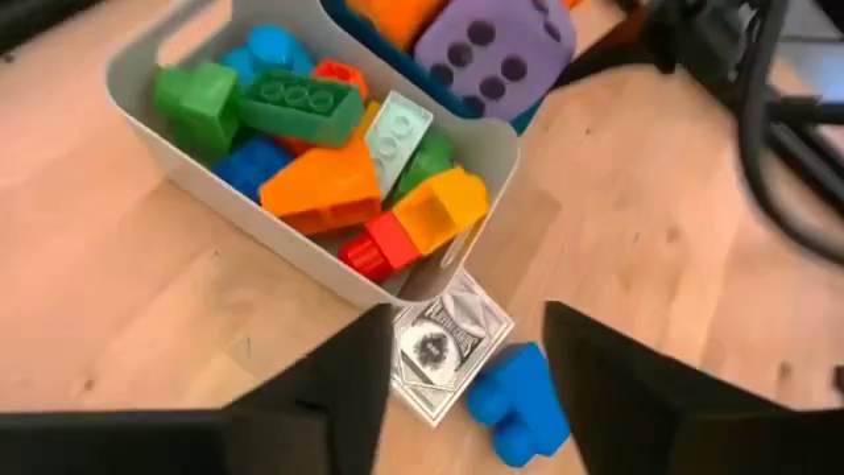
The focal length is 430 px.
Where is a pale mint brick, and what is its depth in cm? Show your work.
Position in the image: (397, 132)
Edges: (369, 130), (410, 155)
Apparent span = √((410 - 369)² + (155 - 130)²) = 48 px
True span ≈ 3.0 cm
Distance = focal length × true span / apparent span = 430 × 3.0 / 48 = 26.9 cm
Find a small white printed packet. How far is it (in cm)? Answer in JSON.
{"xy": [442, 346], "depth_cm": 27.7}
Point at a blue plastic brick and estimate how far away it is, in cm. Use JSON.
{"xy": [521, 401], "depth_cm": 27.3}
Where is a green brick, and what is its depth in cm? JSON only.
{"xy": [297, 106], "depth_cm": 22.6}
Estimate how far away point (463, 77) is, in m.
0.269
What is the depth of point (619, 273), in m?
0.375
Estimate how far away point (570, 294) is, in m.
0.349
